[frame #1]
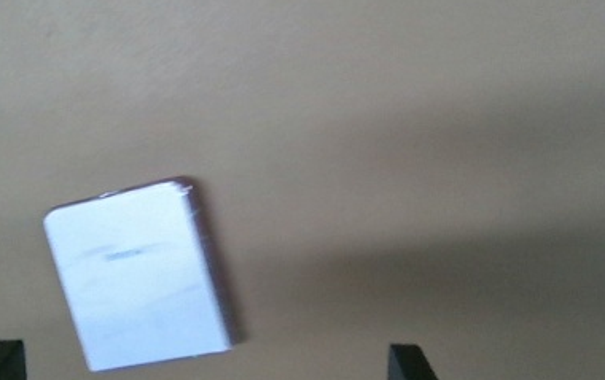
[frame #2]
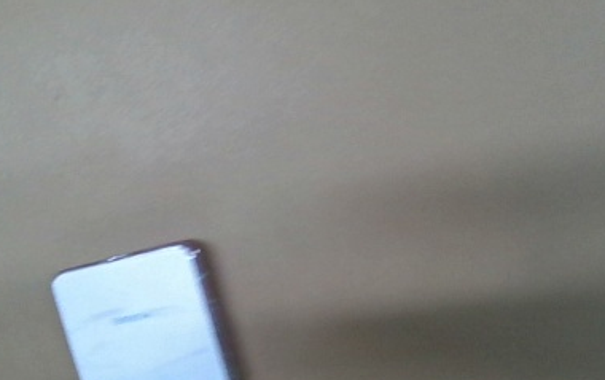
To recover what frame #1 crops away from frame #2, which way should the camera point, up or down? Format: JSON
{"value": "up"}
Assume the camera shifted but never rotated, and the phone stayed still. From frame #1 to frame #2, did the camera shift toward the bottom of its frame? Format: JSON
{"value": "no"}
